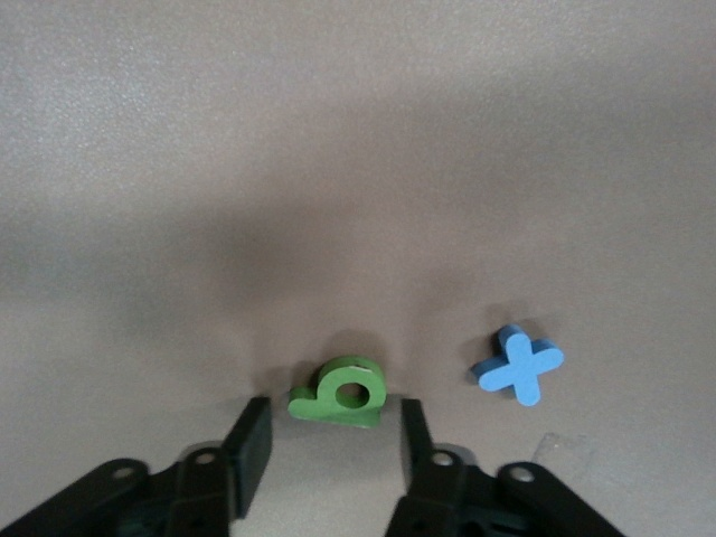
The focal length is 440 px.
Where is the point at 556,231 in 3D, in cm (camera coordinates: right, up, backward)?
(6.3, 1.4, -14.0)

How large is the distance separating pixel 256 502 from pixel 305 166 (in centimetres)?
13.3

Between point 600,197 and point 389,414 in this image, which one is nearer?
point 600,197

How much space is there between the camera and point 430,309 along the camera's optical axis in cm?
14.7

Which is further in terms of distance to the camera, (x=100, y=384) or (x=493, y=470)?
(x=493, y=470)

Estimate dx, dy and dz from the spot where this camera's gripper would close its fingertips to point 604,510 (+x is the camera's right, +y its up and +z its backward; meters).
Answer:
(0.113, -0.038, -0.017)

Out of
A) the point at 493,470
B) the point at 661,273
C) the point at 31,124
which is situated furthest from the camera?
the point at 493,470

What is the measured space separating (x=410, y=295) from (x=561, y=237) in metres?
0.053

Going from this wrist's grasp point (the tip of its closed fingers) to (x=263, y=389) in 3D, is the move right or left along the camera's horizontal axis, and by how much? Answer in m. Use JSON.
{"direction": "left", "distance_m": 0.025}

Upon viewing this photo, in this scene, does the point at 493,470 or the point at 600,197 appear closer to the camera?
the point at 600,197

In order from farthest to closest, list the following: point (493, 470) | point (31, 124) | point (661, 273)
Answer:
point (493, 470) > point (661, 273) > point (31, 124)

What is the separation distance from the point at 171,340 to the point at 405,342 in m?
0.080

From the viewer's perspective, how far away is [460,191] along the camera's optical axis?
13.5 cm

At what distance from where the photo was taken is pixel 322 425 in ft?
0.528

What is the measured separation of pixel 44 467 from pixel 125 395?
47mm

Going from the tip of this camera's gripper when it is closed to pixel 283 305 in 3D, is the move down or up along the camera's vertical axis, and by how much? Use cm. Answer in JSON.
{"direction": "up", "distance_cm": 5.1}

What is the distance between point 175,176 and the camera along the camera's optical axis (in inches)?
5.09

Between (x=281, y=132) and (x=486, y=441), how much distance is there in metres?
0.134

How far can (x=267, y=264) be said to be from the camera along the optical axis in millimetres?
140

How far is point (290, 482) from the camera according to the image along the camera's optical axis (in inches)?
6.65

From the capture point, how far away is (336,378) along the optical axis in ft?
0.479

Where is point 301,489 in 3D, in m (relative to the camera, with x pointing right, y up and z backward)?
(-0.024, -0.085, -0.171)

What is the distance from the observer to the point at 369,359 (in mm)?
152

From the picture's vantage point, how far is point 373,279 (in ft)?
0.468

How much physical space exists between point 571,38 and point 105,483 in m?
0.169

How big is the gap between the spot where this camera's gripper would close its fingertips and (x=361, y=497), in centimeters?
3.1

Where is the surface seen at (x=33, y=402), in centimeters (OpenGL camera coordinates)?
(-11.6, -4.6, -15.2)
